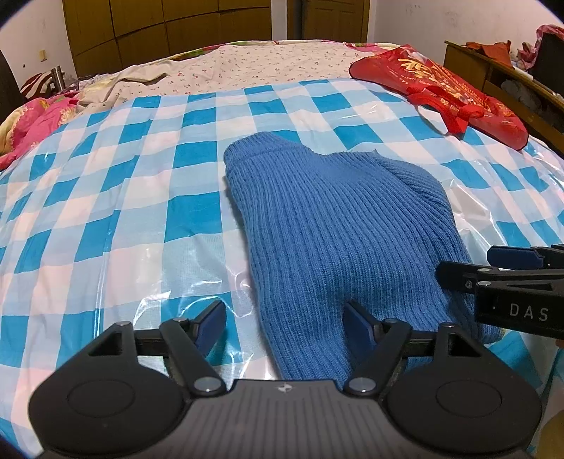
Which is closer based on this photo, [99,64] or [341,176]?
[341,176]

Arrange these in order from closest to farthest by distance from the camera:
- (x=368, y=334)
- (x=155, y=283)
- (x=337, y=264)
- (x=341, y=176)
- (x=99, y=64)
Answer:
(x=368, y=334), (x=337, y=264), (x=155, y=283), (x=341, y=176), (x=99, y=64)

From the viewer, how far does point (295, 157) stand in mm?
233

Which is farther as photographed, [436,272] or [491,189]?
[491,189]

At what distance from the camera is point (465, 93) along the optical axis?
513 millimetres

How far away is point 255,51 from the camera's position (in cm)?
71.3

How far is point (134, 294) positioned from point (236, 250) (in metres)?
0.093

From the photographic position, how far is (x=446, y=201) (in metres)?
0.188

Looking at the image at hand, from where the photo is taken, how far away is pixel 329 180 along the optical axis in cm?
21.0

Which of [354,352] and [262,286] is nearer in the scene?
[354,352]

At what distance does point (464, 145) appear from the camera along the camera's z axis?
1.025 feet

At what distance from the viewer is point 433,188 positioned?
0.195 meters

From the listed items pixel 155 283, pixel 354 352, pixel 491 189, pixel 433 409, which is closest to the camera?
pixel 433 409

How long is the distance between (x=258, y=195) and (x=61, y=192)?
0.316 m

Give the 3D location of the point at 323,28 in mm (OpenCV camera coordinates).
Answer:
(404, -2200, 1986)

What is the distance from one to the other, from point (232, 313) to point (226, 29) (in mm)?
2242

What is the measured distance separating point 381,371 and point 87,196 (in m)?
0.360

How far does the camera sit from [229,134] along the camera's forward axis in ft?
1.109

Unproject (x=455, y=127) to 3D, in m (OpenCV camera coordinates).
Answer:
(0.267, -0.182, 0.316)

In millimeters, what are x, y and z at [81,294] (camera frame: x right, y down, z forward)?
(-182, 45, 182)

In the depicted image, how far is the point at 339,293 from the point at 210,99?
439mm

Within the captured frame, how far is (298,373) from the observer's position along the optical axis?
13.1 centimetres

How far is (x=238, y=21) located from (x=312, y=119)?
197.2cm
